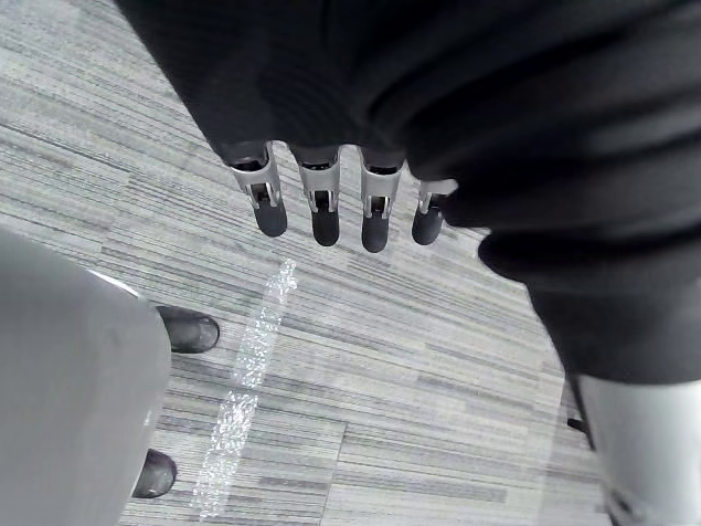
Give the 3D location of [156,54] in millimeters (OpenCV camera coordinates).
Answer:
(-42, -45, 75)

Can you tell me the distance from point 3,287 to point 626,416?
0.20 metres

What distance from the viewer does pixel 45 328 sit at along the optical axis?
5.42 inches

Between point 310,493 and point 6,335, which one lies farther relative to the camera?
point 310,493

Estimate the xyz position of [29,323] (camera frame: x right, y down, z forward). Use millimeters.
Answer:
(-126, 24, 132)

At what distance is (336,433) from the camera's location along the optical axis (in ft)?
2.04

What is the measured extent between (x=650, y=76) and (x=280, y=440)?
2.172 ft

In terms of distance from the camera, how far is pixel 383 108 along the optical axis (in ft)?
0.22

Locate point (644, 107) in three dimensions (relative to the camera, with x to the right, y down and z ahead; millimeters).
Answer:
(40, -21, 45)

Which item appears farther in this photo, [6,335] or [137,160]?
[137,160]

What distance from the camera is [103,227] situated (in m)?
0.51

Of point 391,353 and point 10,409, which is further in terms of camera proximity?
point 391,353

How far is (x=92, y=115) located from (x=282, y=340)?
1.480 feet

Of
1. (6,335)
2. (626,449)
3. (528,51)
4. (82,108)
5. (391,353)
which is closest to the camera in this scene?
(528,51)

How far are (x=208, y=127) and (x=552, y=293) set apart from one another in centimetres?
9.6

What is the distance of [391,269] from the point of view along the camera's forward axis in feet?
2.18

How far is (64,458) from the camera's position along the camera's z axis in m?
0.10

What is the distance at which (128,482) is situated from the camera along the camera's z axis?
139 mm

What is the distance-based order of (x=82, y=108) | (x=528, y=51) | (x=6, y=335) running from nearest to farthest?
(x=528, y=51) → (x=6, y=335) → (x=82, y=108)

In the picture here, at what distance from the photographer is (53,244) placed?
49.4 cm

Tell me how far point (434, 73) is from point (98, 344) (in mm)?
188

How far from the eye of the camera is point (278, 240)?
1.941 feet

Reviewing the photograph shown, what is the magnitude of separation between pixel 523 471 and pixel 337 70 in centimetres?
99.8
